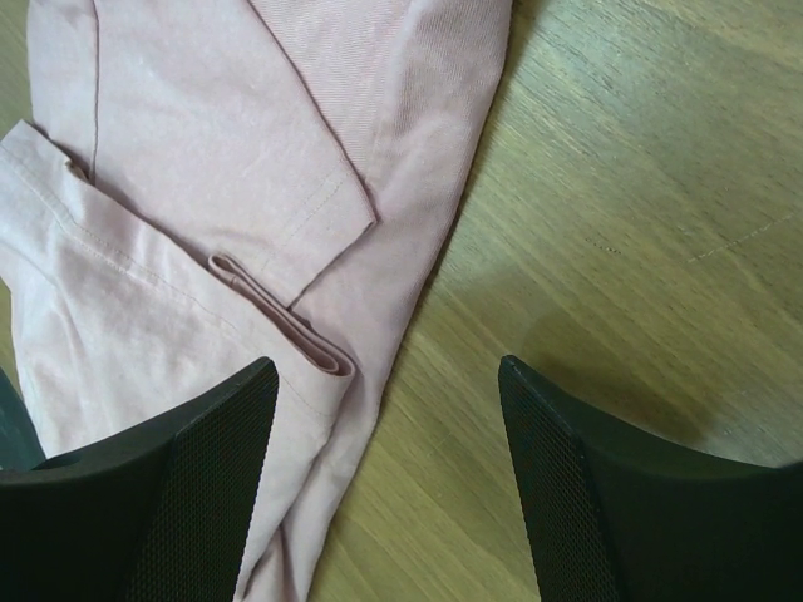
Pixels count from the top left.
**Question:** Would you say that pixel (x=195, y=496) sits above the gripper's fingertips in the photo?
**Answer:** No.

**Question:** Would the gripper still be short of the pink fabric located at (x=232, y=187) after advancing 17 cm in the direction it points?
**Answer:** no

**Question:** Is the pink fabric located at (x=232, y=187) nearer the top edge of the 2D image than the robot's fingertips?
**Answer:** Yes.

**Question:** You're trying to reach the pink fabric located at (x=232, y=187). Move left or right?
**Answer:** Confirmed: left.

